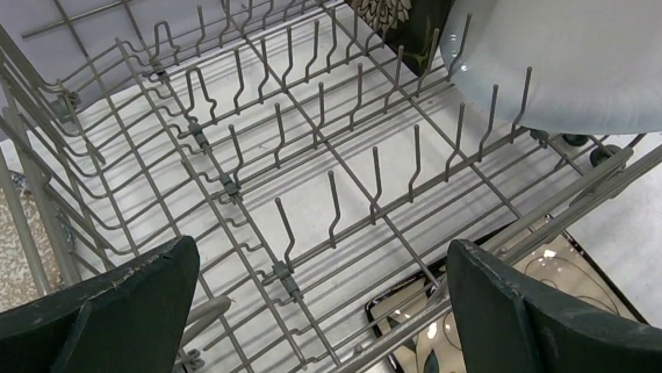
[request] Would panning the wrist camera slightly left bring the white plate at (602, 1) nearer the image centre?
[reply] no
[request] If the camera pans left, does the white plate at (602, 1) leave the frame earlier or later than whatever is at the centre right now?
[reply] earlier
